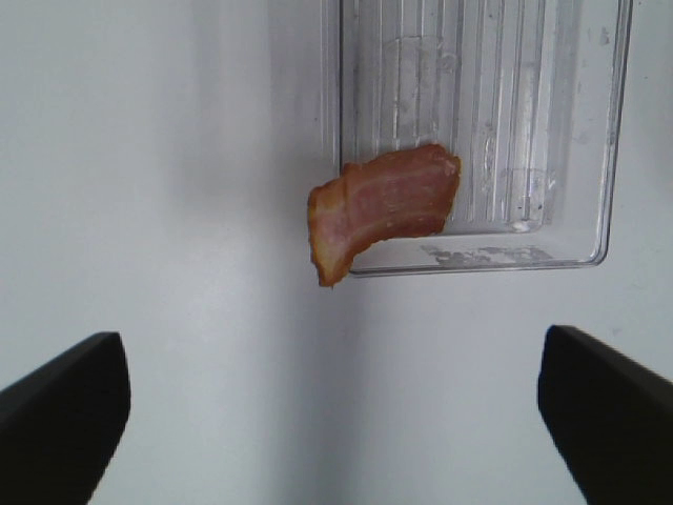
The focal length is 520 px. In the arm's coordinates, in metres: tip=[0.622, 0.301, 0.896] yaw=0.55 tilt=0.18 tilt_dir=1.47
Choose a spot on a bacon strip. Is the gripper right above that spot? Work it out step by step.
Bacon strip: pixel (383, 204)
Spot straight below the gripper: (295, 222)
Error right in the picture ≈ 0.046 m
Error up in the picture ≈ 0.010 m
Picture right, in the arm's axes = (cos(yaw), sin(yaw)) = (cos(0.55), sin(0.55)) = (0.853, 0.523)
Picture up, in the arm's axes = (-sin(yaw), cos(yaw)) = (-0.523, 0.853)
Move = error right × picture right + error up × picture up = 0.046 × (0.853, 0.523) + 0.010 × (-0.523, 0.853) = (0.034, 0.033) m
Target = tip + move = (0.622, 0.301) + (0.034, 0.033) = (0.656, 0.334) m
Distance to move = √(0.034² + 0.033²) = 0.047 m
Lined up (within 0.02 m)? 0.047 ≥ 0.02, so no
